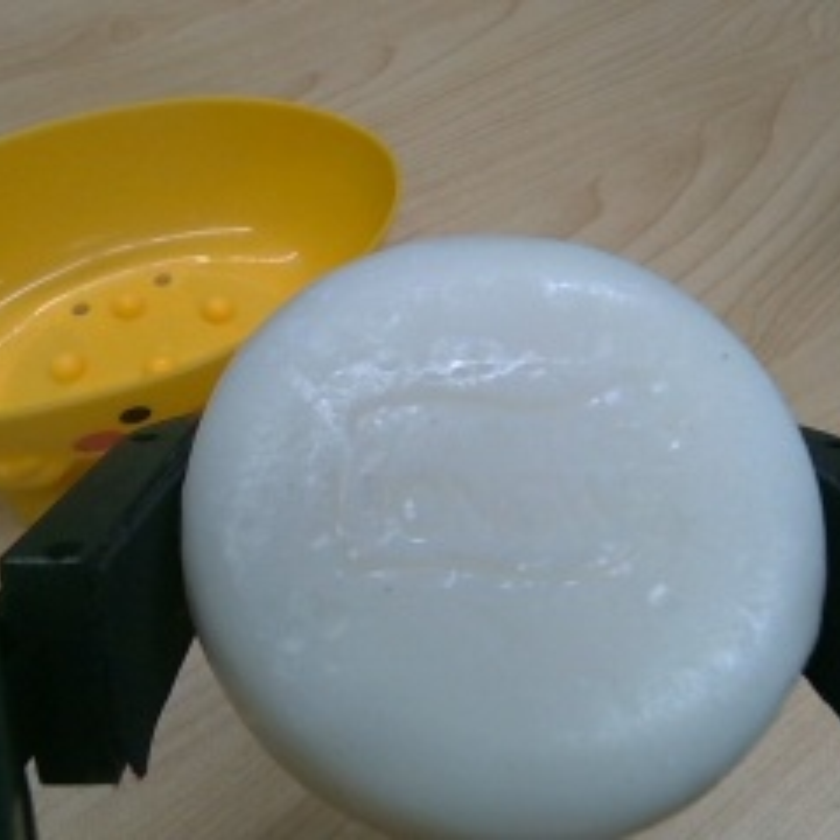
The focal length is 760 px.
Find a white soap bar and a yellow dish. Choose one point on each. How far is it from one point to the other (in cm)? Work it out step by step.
White soap bar: at (502, 533), depth ≈ 7.0 cm
Yellow dish: at (19, 309), depth ≈ 17.4 cm
Offset across the image ≈ 10.4 cm
Depth offset = 17.4 - 7.0 = 10.4 cm
Total distance = √(offset across the image² + depth offset²) = √(10.4² + 10.4²) = 14.7 cm
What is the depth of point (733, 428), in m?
0.074
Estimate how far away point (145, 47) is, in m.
0.274
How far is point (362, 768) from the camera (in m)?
0.064
